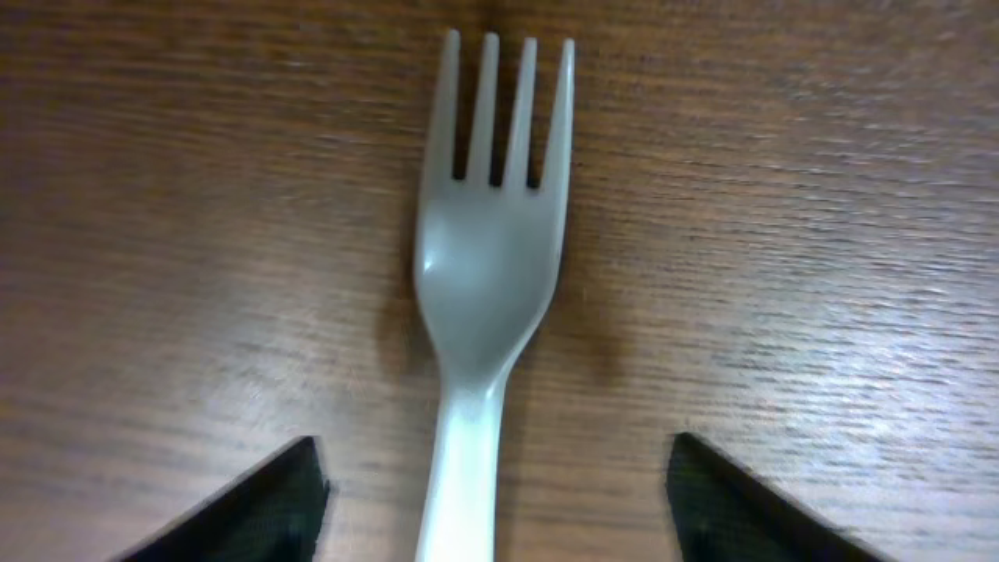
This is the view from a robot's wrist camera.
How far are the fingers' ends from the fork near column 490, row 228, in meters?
Around 0.044 m

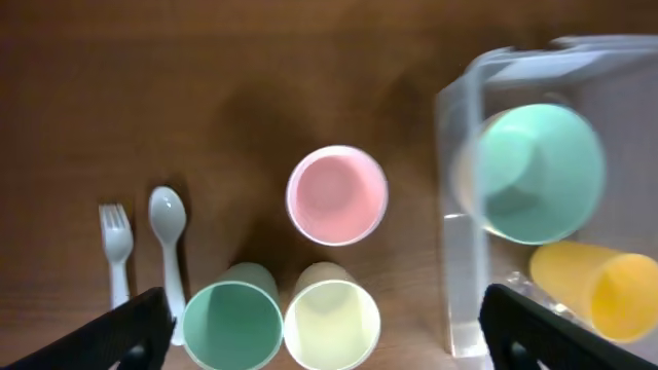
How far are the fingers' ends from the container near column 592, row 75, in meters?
Around 0.373 m

